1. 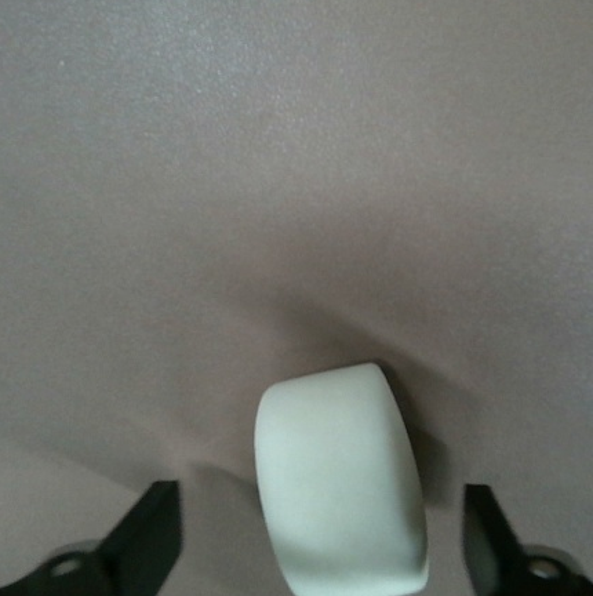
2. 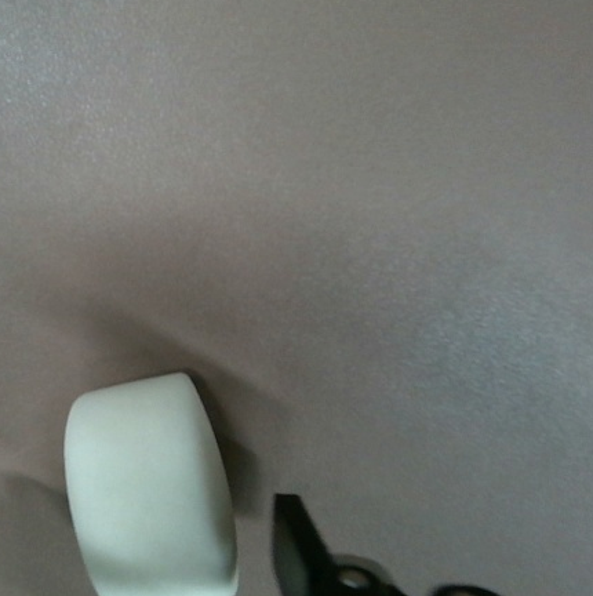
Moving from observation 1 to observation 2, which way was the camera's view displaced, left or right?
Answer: right
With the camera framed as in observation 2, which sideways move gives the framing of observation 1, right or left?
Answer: left
